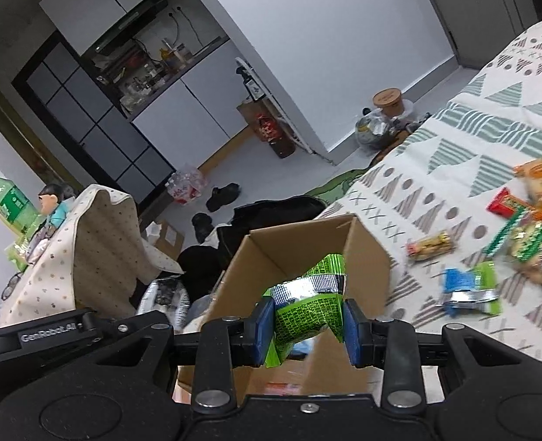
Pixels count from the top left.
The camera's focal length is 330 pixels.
Between point (259,203) and point (207,174), what's closest to the camera?
A) point (207,174) B) point (259,203)
B
Answer this for the image: point (122,65) closer to the camera than point (63,27)?
A) No B) Yes
A
Depth estimate for point (256,73), please.
A) 4.6 feet B) 9.1 feet
A
What depth does the camera see point (42,162) at?
A) 4.4 feet B) 14.2 feet C) 7.9 feet D) 25.5 feet
C
what depth is point (205,134) at
A) 11.5 feet B) 16.6 feet C) 8.0 feet
C
